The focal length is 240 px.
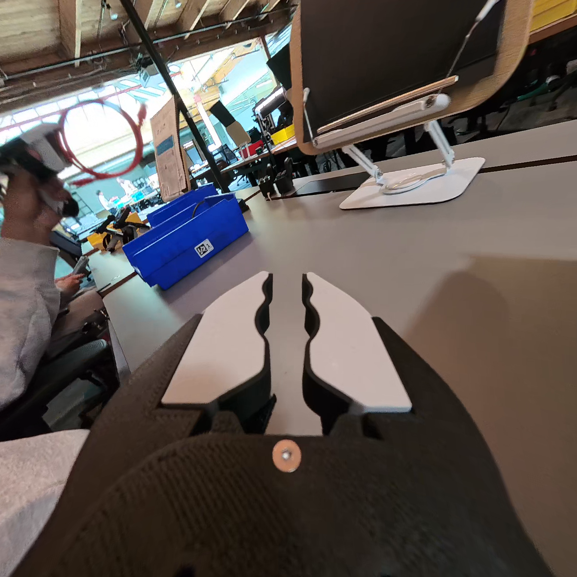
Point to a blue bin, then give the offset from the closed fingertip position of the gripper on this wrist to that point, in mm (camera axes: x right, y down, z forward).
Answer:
(187, 243), offset (-234, -97, 415)

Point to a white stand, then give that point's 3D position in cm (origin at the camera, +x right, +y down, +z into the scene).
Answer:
(412, 184), at (23.0, -19.3, 45.0)

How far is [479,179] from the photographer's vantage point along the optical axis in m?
0.387

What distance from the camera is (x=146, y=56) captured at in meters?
4.944

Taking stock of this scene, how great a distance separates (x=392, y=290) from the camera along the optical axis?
275 millimetres

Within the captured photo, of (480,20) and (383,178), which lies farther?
(383,178)

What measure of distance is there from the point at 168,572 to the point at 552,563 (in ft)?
0.566

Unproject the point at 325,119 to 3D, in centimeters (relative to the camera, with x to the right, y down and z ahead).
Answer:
(6.4, -29.2, 41.9)

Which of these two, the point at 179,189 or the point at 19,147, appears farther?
the point at 179,189

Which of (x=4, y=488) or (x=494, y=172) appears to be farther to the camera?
(x=494, y=172)

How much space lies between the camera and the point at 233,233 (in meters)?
0.633

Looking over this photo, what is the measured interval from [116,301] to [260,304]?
70.6 cm

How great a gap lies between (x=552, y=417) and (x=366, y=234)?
11.99 inches

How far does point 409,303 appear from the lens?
0.827ft

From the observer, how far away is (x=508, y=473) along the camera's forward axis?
0.134 meters

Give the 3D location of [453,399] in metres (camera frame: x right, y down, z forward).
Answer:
(0.045, 0.031, 0.067)

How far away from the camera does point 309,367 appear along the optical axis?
0.075 m

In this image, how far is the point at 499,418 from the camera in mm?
153

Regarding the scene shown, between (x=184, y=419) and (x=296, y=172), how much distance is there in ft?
10.129
